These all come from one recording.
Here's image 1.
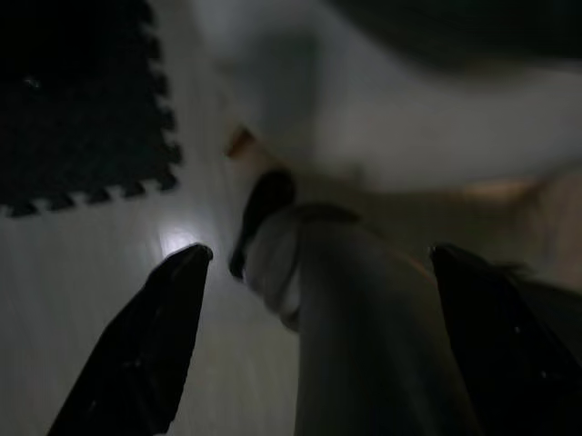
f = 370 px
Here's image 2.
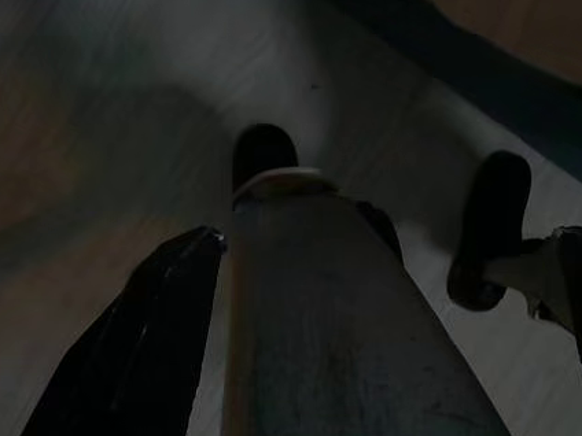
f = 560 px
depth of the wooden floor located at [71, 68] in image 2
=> The wooden floor located at [71, 68] in image 2 lies at roughly 21.9 inches from the camera.
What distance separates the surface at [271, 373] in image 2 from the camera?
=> The camera sees the surface at [271, 373] in image 2 at a depth of 5.6 inches.
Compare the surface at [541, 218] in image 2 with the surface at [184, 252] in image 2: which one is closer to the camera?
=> Between the surface at [541, 218] in image 2 and the surface at [184, 252] in image 2, the one that comes first in depth is the surface at [184, 252] in image 2.
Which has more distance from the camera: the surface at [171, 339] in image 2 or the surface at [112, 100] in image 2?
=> Ranking the surface at [112, 100] in image 2 and the surface at [171, 339] in image 2 by depth, the farther comes out as the surface at [112, 100] in image 2.
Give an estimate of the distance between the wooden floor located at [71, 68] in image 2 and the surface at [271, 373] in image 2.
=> Straight-line distance, the wooden floor located at [71, 68] in image 2 to the surface at [271, 373] in image 2: 19.6 inches.
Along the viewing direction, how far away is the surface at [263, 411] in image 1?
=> The z-distance from the camera to the surface at [263, 411] in image 1 is 26.1 inches.
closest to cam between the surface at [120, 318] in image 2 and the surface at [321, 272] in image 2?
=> Looking at the surface at [120, 318] in image 2 and the surface at [321, 272] in image 2, what sits nearer the lens is the surface at [120, 318] in image 2.
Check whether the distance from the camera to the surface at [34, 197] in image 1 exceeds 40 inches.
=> no
